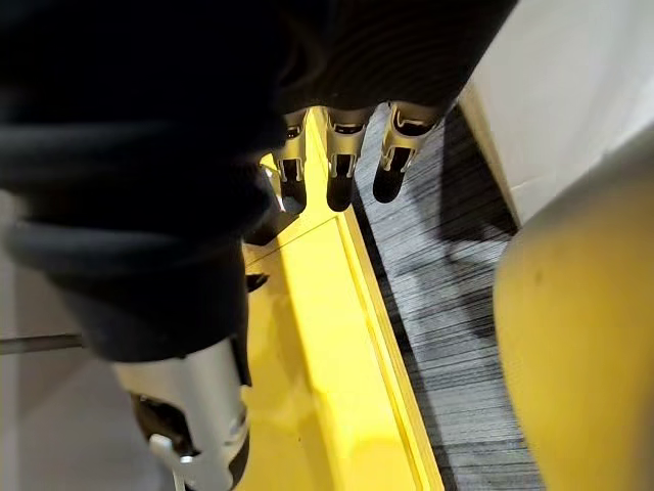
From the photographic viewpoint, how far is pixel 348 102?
7.4 centimetres

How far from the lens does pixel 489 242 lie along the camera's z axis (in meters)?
0.495

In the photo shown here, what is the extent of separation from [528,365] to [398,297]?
48.2 centimetres

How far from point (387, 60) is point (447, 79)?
0.67 inches

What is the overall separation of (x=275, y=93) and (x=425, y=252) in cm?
54.2

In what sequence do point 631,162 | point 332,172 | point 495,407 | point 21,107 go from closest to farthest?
point 21,107
point 631,162
point 332,172
point 495,407

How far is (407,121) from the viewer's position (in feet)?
0.346

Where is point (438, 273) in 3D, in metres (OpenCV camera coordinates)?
(0.210, 0.031, 0.543)

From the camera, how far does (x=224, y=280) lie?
0.062 meters

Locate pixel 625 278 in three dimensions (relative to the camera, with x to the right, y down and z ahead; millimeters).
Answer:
(84, 6, 84)

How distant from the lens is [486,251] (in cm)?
49.8

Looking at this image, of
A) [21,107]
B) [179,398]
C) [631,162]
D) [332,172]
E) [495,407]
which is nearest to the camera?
[21,107]

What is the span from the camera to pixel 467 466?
51.6cm

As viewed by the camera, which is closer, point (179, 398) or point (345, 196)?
point (179, 398)

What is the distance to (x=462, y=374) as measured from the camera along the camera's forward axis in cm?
52.1

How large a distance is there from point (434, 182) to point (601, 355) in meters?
0.501

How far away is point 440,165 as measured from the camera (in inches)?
21.21

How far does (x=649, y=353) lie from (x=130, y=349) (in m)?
0.118

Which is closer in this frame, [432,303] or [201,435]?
[201,435]

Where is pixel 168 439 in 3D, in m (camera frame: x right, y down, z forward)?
(-0.038, 0.046, 0.077)

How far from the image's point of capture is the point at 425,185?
557 mm

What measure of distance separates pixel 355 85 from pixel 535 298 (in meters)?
0.101
